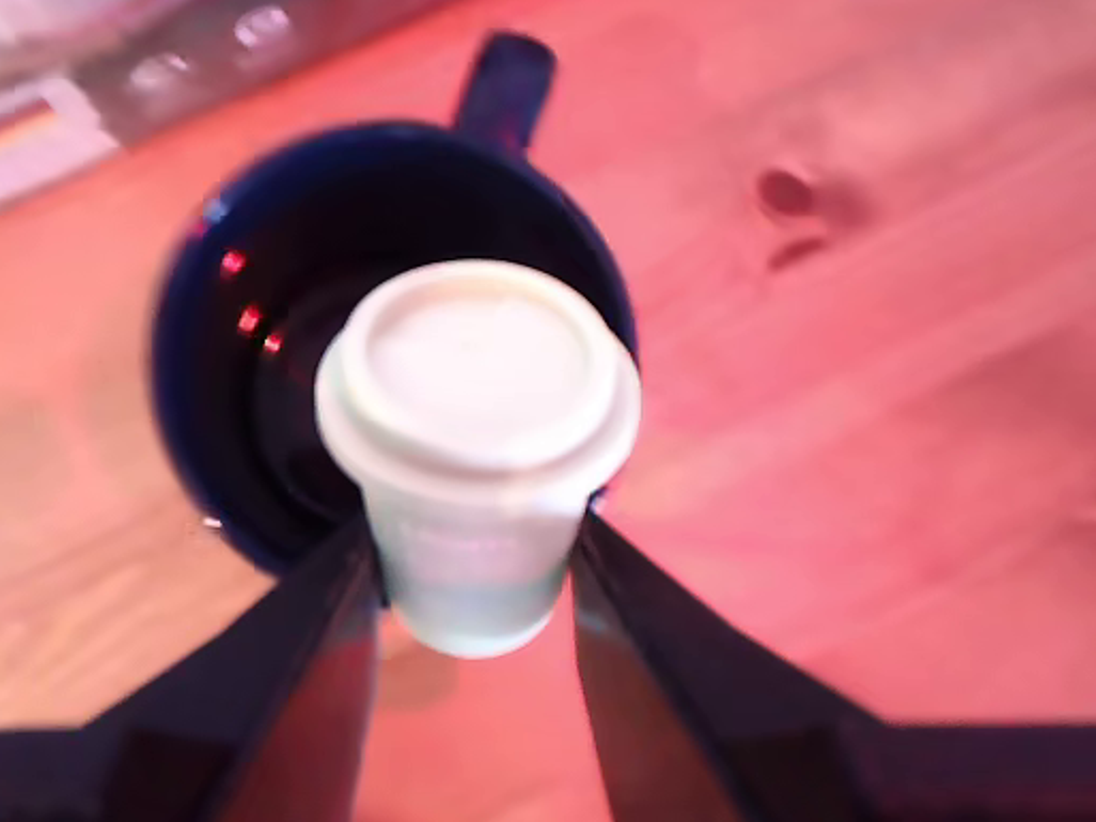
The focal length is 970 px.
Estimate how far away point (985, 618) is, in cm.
24.2
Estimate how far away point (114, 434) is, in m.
0.234
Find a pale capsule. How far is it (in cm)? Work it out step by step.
Location: (477, 447)
Endpoints: (316, 376), (586, 509)
Span in pixels = √((586 - 316)² + (509 - 376)²) = 301 px
Actual span ≈ 3.1 cm
Depth = focal length · actual span / span in pixels = 970 · 3.1 / 301 = 10.0 cm
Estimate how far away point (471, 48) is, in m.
0.256
